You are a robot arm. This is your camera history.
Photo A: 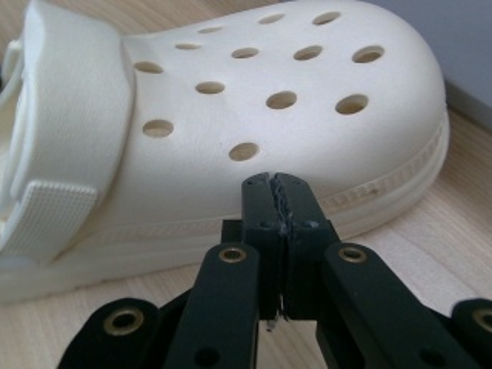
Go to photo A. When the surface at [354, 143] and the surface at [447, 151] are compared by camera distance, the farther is the surface at [447, 151].
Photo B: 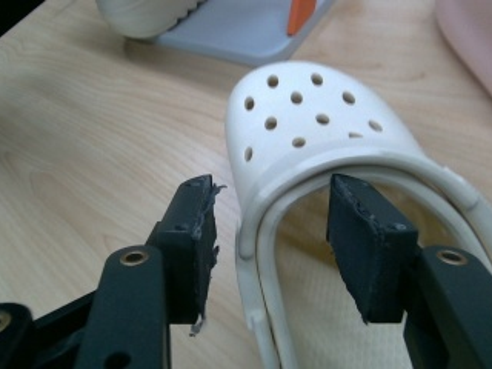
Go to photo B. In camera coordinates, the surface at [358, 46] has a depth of 28 centimetres.
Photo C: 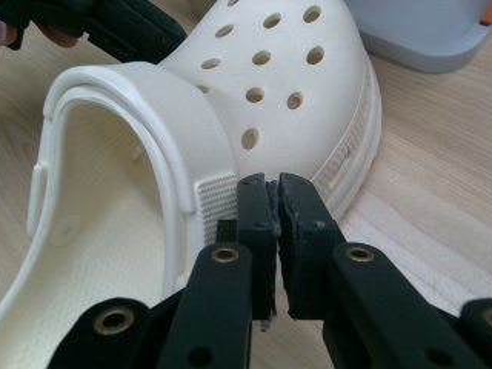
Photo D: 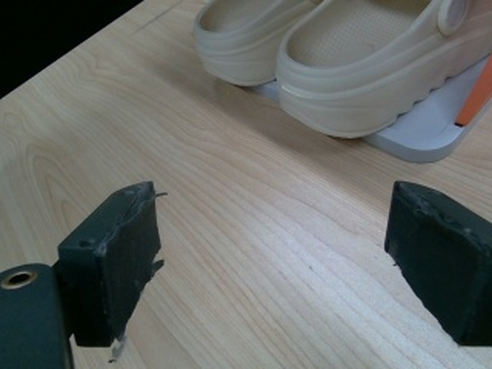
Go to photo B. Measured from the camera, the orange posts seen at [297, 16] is 28 centimetres away.
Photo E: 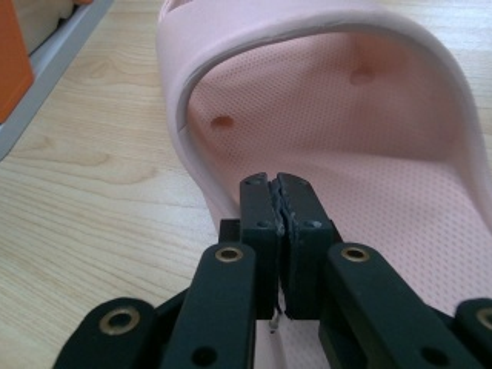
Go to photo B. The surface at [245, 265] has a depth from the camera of 11 centimetres.
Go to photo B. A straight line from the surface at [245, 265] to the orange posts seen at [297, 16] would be 24 centimetres long.
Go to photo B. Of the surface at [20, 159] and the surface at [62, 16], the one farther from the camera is the surface at [62, 16].
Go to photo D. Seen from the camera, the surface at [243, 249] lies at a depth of 21 centimetres.
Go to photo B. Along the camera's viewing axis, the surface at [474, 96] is 22 centimetres out.
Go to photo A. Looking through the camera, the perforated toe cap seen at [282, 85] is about 12 centimetres away.
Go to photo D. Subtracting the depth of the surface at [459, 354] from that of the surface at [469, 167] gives 5 centimetres.
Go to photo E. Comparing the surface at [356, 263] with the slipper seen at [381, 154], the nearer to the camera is the surface at [356, 263].
